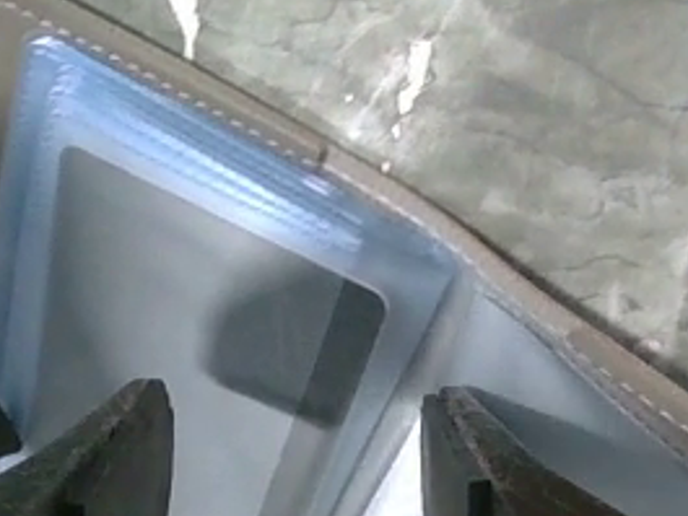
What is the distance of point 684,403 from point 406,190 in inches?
1.89

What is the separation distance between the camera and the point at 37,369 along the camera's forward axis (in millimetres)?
188

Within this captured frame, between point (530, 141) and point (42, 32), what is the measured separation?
3.15 inches

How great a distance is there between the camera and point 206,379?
0.17 m

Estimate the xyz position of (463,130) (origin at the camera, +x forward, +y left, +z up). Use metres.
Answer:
(0.138, -0.016, 0.017)

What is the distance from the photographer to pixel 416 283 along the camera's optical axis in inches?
5.78

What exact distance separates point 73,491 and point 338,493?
0.08m

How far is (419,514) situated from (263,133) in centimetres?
6.6

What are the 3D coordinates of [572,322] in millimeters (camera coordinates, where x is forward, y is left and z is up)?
(141, -32, -9)

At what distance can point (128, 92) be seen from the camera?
155 mm

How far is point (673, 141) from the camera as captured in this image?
0.13 metres

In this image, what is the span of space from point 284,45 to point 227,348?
50 mm

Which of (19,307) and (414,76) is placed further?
(19,307)

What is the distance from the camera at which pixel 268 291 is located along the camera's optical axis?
156mm

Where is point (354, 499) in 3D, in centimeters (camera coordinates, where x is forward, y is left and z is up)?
(17.0, -0.2, -4.0)

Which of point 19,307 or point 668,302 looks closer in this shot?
point 668,302

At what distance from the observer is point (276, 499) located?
174mm

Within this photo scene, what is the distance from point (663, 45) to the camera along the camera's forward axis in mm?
122

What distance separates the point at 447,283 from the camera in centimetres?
14.5

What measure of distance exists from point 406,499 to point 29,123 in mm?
87
